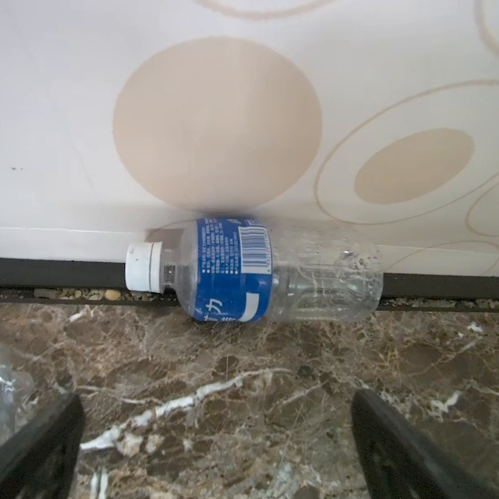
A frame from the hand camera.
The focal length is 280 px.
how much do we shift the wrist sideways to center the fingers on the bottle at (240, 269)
1.6 cm to the right
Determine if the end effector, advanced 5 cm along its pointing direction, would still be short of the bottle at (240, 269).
Yes
